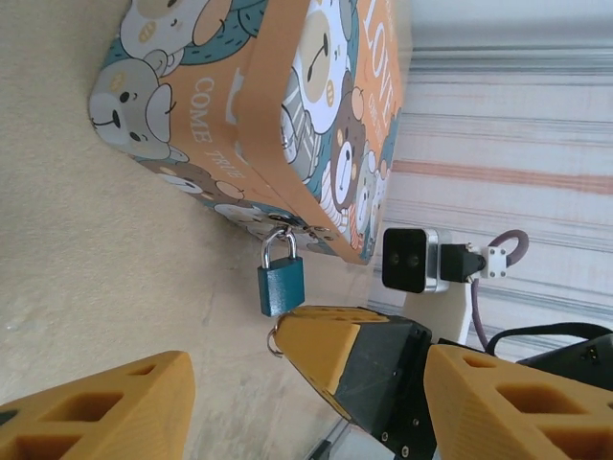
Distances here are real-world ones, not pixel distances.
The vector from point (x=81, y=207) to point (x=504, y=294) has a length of 73.3 cm.
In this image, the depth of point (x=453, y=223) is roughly 73.9 cm.
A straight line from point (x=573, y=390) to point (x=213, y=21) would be 12.7 cm long.
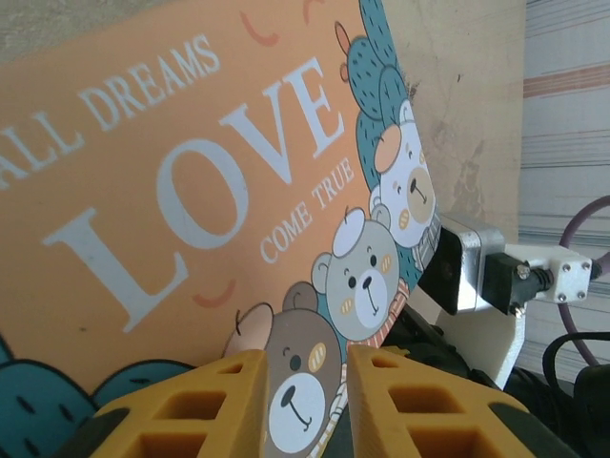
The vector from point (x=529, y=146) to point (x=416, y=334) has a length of 50.7 cm.
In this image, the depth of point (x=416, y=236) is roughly 15.7 cm.
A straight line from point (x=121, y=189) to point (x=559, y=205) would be 64.4 cm long.
